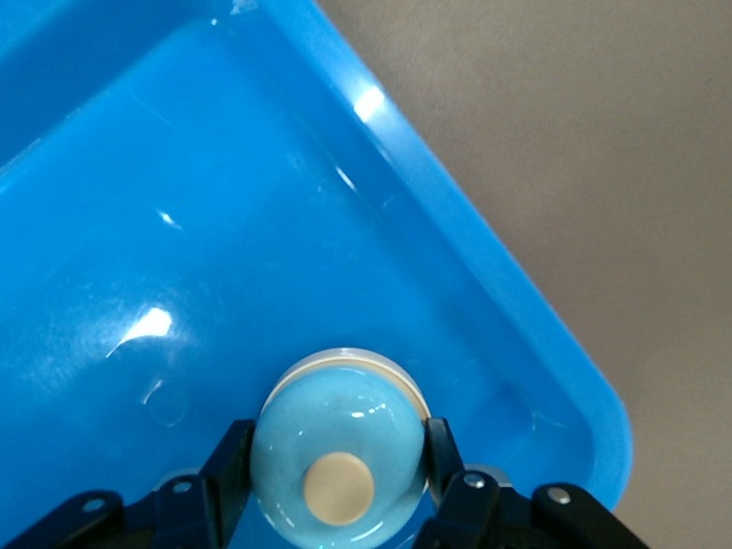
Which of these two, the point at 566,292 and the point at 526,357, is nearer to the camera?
the point at 526,357

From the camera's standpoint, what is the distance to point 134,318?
174 millimetres

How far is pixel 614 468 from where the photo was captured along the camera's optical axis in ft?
0.516

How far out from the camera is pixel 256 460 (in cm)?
13.3

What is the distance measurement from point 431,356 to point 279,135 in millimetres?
107

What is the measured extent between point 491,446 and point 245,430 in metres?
0.101

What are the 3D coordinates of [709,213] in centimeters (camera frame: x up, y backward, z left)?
(2.7, -18.9, -14.7)

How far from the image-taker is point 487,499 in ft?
0.344

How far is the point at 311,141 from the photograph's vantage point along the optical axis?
6.85 inches

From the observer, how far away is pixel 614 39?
182mm

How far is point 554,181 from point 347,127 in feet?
0.298

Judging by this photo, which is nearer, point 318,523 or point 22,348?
point 318,523

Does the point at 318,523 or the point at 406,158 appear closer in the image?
the point at 318,523

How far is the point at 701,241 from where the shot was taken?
0.189 metres

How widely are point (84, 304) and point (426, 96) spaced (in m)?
0.159

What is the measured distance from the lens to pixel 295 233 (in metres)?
0.176

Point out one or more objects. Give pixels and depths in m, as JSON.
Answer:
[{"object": "tray", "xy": [503, 332], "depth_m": 0.163}, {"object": "blue bell", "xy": [334, 452], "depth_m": 0.126}]

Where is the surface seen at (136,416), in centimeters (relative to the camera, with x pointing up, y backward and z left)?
(-5.6, -17.6, 9.3)
